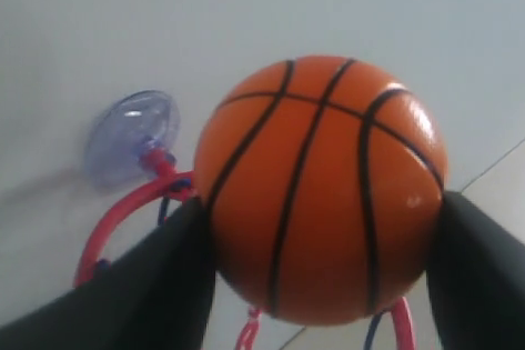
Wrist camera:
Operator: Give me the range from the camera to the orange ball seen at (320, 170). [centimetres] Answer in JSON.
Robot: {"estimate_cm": 10.2}
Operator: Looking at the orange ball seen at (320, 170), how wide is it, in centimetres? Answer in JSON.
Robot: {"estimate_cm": 5.2}
